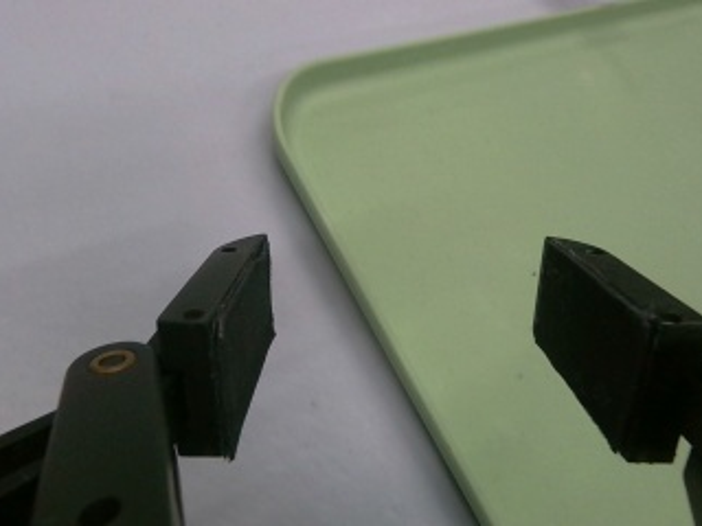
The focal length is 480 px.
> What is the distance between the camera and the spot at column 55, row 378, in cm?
13.7 cm
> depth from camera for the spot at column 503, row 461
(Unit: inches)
6.2 in
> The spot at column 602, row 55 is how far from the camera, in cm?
27.0 cm
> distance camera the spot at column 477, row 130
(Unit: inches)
8.5 in
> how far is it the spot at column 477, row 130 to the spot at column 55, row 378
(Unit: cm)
18.7 cm
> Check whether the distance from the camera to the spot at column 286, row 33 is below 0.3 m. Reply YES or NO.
YES
